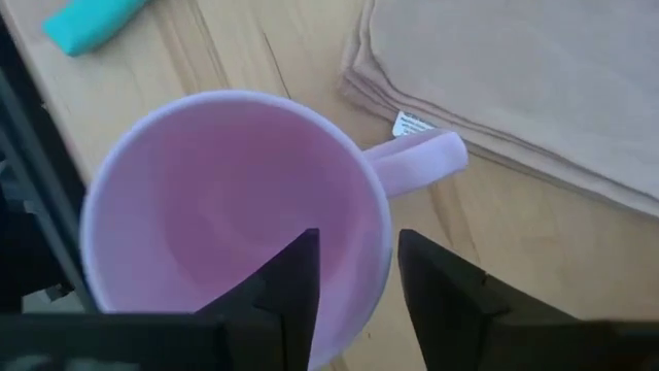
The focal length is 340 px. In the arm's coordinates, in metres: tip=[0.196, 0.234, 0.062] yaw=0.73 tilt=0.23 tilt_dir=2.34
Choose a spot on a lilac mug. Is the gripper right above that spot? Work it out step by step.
Lilac mug: at (228, 206)
Going straight down, the gripper lands at: (363, 238)
Gap right in the picture: about -0.057 m
Gap up in the picture: about 0.002 m
Picture right, in the arm's axes = (cos(yaw), sin(yaw)) = (cos(0.73), sin(0.73)) = (0.745, 0.667)
Picture up, in the arm's axes = (-sin(yaw), cos(yaw)) = (-0.667, 0.745)
Move = gap right * picture right + gap up * picture up = -0.057 * (0.745, 0.667) + 0.002 * (-0.667, 0.745) = (-0.044, -0.037) m
Target = tip + move = (0.196, 0.234) + (-0.044, -0.037) = (0.152, 0.197) m
Length of the move = sqrt((-0.044)^2 + (-0.037)^2) = 0.057 m
Lined up (within 0.02 m)? 0.057 >= 0.02, so no
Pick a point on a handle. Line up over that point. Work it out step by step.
Handle: at (418, 164)
Going straight down, the gripper lands at: (363, 238)
Gap right in the picture: about 0.016 m
Gap up in the picture: about 0.024 m
Picture right, in the arm's axes = (cos(yaw), sin(yaw)) = (cos(0.73), sin(0.73)) = (0.745, 0.667)
Picture up, in the arm's axes = (-sin(yaw), cos(yaw)) = (-0.667, 0.745)
Move = gap right * picture right + gap up * picture up = 0.016 * (0.745, 0.667) + 0.024 * (-0.667, 0.745) = (-0.004, 0.029) m
Target = tip + move = (0.196, 0.234) + (-0.004, 0.029) = (0.192, 0.263) m
Length of the move = sqrt((-0.004)^2 + 0.029^2) = 0.029 m
Lined up already (within 0.02 m)? 0.029 >= 0.02, so no
